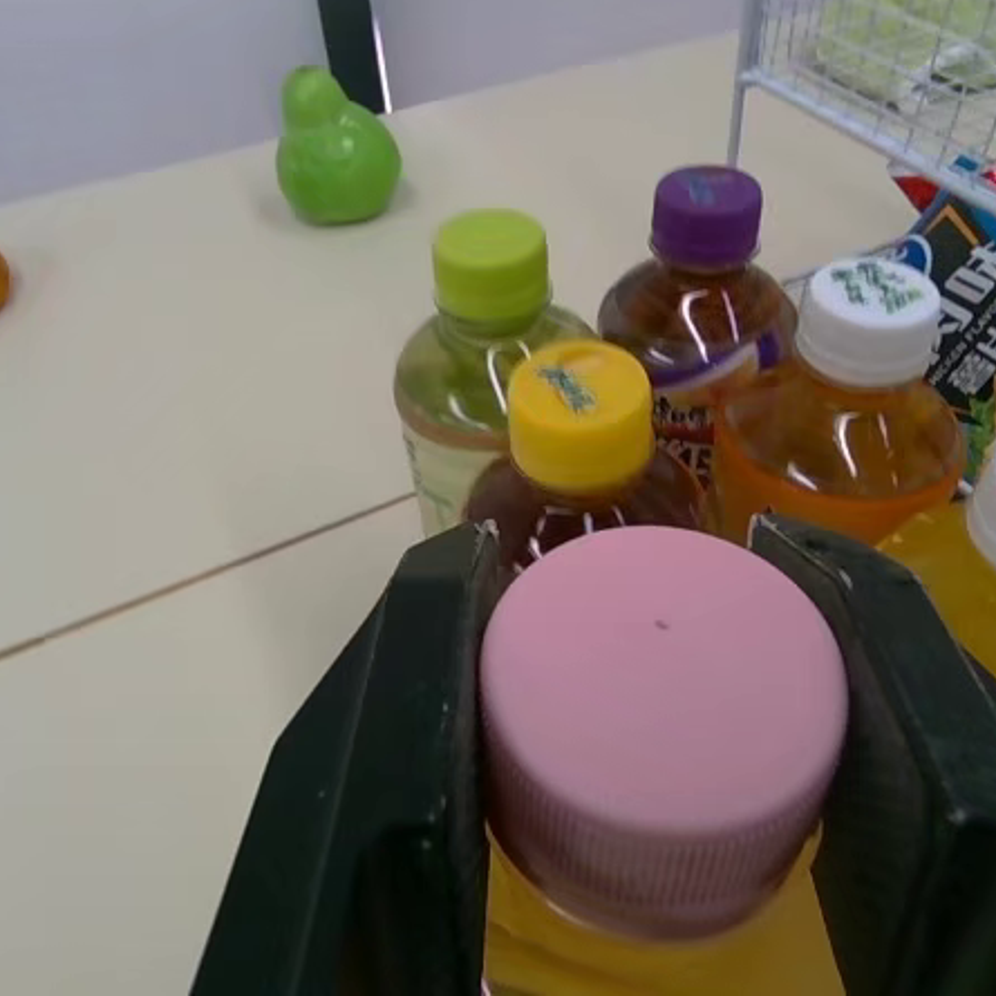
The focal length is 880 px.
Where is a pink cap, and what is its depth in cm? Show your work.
Position in the image: (663, 677)
Edge pixels: (662, 529), (662, 934)
Span in pixels = 934 - 529 = 405 px
Actual span ≈ 3.5 cm
Distance = focal length · actual span / span in pixels = 880 · 3.5 / 405 = 7.6 cm
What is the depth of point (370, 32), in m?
0.76
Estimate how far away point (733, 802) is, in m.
0.07
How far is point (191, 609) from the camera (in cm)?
33.3
